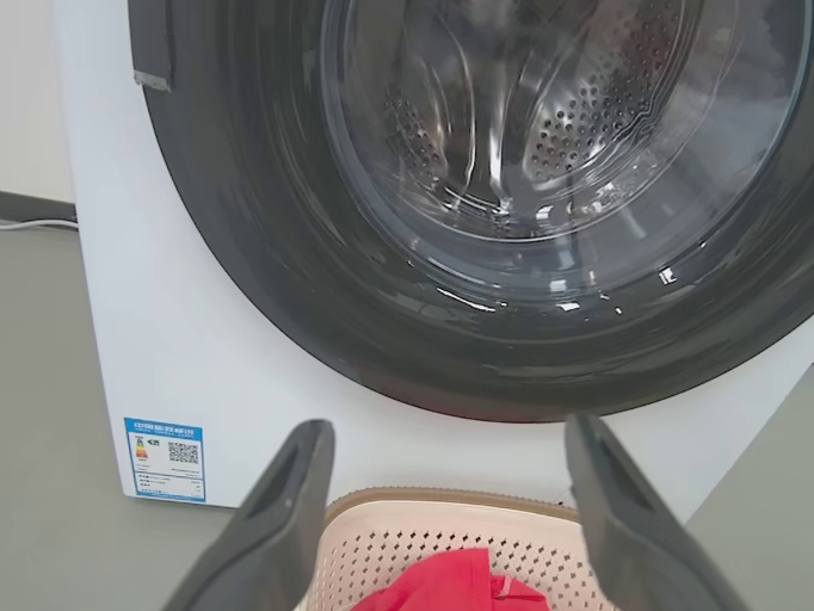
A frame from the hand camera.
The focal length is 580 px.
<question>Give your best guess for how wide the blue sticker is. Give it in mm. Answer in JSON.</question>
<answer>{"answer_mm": 69}</answer>
